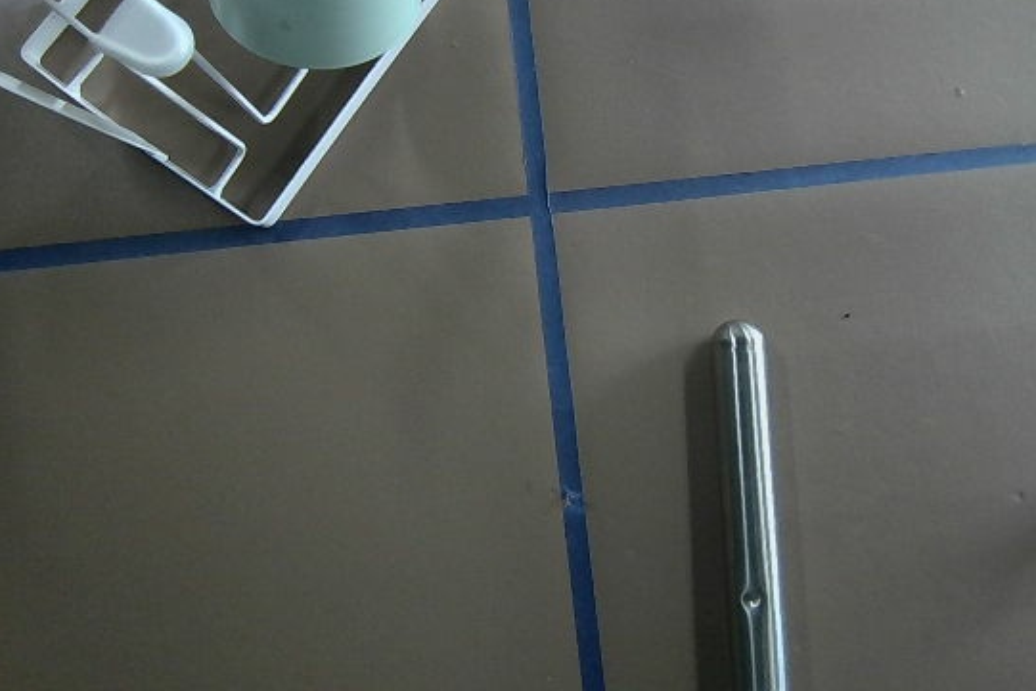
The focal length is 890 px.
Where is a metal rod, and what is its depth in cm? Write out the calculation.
Pixel: (759, 603)
Edges: (726, 508), (774, 505)
Span in pixels = sqrt((774 - 726)**2 + (508 - 505)**2) = 48 px
Real span ~ 2.1 cm
Distance = focal length * real span / span in pixels = 890 * 2.1 / 48 = 38.9 cm
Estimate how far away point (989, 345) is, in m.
0.416
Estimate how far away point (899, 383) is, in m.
0.412
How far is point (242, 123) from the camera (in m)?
0.402
